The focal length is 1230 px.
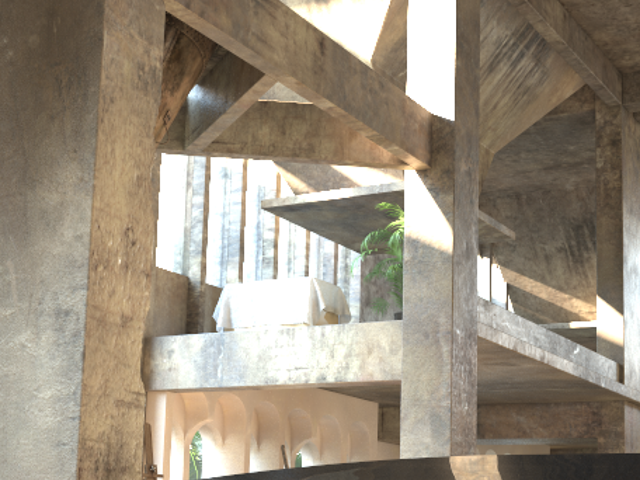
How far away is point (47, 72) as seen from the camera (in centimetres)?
800

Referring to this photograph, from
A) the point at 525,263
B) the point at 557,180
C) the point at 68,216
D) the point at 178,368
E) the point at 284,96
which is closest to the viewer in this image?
the point at 68,216

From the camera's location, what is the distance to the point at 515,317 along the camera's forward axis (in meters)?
16.2

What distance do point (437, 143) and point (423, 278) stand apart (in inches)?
61.7

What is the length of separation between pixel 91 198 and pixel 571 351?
1183 centimetres

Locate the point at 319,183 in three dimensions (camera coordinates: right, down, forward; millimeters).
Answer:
(-17, -810, 17998)

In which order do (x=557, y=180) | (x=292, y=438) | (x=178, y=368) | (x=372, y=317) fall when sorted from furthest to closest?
(x=557, y=180), (x=372, y=317), (x=292, y=438), (x=178, y=368)

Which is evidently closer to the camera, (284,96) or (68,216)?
(68,216)

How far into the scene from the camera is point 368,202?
17496mm

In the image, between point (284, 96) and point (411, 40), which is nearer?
point (411, 40)

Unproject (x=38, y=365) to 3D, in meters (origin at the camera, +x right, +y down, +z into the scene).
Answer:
(-1.73, 0.77, 7.49)

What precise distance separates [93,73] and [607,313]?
560 inches

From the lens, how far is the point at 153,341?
1620 cm

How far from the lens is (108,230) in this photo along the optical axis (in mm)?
7654

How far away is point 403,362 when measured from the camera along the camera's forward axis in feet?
45.6

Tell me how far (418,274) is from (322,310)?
2.40 meters

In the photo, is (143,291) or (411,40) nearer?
(143,291)

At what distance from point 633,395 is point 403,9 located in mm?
7474

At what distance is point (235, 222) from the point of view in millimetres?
18501

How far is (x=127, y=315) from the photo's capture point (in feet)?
25.3

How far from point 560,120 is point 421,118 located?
8.35m

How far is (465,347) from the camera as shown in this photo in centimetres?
1398

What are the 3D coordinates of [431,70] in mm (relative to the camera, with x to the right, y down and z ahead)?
(1282, -1941, 14582)
